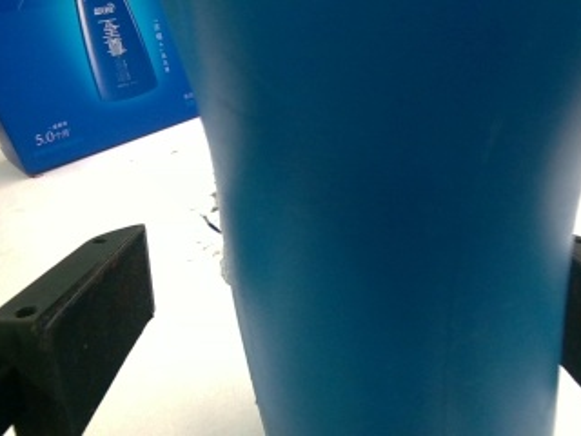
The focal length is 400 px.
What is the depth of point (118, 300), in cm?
8.2
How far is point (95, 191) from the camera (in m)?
0.339
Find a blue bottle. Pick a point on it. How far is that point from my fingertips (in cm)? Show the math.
Where the fingertips would meet: at (324, 240), depth ≈ 11.2 cm
Blue bottle: at (118, 59), depth ≈ 40.8 cm
Forward = object depth − fingertip depth = 40.8 − 11.2 = 29.6 cm
Right of the fingertips ≈ -19.0 cm
Down from the fingertips ≈ -17.1 cm
Straight-line distance = √(forward² + right² + down²) = √(29.6² + (-19.0)² + (-17.1)²) = 39.1 cm
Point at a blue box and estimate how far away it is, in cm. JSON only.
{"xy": [68, 66], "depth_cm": 37.7}
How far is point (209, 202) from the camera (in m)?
0.295
